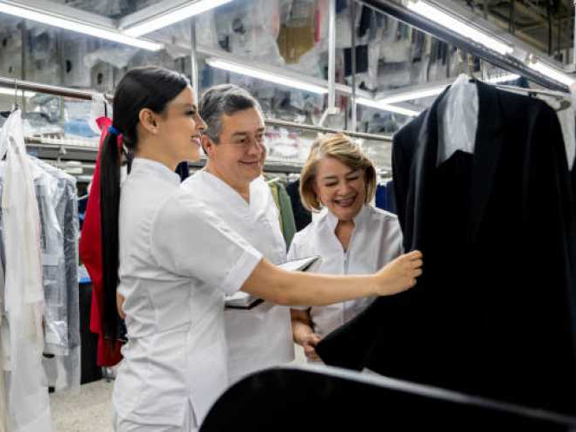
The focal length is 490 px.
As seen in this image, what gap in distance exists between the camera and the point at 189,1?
8.92ft

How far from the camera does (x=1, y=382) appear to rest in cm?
224

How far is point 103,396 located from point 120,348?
2.09m

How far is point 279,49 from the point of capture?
444 centimetres

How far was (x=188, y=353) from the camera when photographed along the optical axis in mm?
1150

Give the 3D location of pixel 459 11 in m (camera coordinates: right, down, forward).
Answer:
(0.86, -1.03, 2.42)

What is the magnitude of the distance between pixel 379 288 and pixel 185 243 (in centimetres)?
44

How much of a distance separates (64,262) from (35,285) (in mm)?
451

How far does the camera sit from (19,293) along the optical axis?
85.7 inches

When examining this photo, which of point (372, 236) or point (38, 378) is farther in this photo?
point (38, 378)

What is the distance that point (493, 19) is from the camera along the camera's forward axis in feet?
20.4

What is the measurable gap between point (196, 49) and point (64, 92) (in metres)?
1.69

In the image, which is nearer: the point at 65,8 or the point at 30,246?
the point at 30,246

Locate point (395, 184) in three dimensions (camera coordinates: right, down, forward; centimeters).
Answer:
(26, -8, 118)

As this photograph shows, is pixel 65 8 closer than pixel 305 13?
Yes

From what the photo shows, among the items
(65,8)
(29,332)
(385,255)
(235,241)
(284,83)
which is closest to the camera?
(235,241)

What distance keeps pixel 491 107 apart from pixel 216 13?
3.61 meters

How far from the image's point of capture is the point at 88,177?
373 centimetres

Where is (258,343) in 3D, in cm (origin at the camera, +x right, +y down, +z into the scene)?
(-8, 37, 139)

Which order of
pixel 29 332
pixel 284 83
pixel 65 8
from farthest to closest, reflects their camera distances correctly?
pixel 284 83
pixel 65 8
pixel 29 332

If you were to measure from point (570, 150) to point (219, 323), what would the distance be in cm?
91

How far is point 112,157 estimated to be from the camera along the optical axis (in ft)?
4.29

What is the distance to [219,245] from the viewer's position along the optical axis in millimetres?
1083
